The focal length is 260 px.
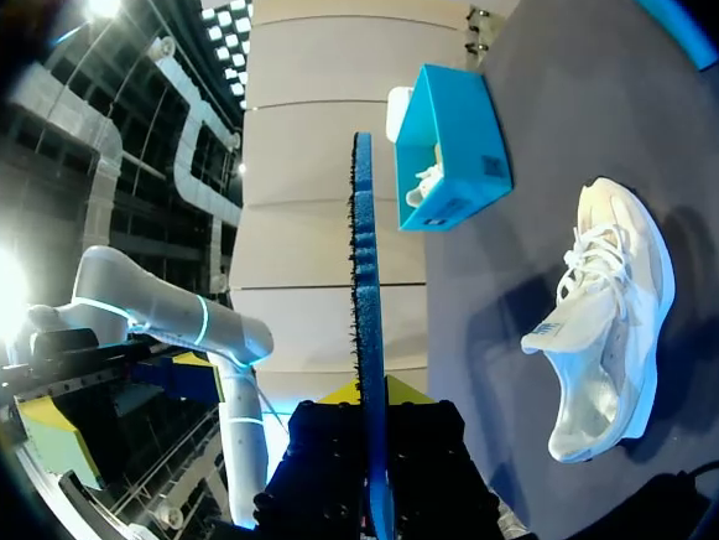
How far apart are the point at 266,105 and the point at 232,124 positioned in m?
5.189

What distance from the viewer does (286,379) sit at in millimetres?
1956

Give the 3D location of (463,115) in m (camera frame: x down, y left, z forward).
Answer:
(-0.295, -0.190, 0.403)

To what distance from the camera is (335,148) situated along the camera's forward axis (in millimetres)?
1820

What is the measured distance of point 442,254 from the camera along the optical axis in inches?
30.94

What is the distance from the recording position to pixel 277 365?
1.934m

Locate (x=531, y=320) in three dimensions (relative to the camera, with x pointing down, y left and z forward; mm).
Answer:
(81, -282, 357)

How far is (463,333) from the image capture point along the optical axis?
631mm

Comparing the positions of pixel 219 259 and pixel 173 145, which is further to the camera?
pixel 219 259

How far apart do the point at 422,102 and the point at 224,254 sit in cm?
695.0

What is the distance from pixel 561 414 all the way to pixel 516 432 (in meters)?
0.253

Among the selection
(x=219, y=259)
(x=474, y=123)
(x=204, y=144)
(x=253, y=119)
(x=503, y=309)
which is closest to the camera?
(x=474, y=123)

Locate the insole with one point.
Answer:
[363, 287]

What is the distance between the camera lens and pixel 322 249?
1781 mm

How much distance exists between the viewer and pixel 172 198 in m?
4.386

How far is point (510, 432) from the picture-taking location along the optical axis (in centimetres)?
36.9

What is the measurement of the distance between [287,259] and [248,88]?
145.4 cm

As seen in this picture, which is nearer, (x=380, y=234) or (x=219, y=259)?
(x=380, y=234)
